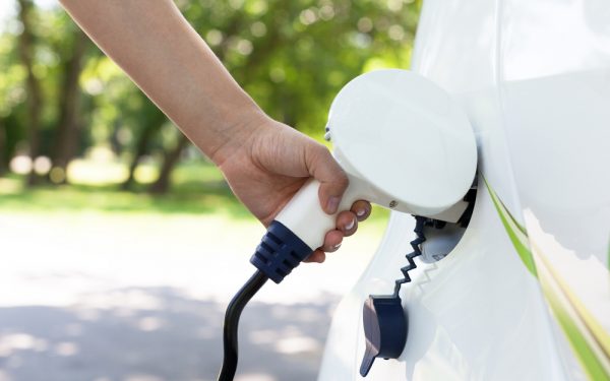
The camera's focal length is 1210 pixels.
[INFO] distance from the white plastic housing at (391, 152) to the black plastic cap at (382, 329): 160 mm.
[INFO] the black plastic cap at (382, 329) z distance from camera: 1045 mm.
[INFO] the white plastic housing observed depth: 991 mm.
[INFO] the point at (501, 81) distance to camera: 989 mm.
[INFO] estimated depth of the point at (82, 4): 1244 mm.
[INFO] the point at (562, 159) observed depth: 887 mm.
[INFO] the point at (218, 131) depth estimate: 1290 mm.
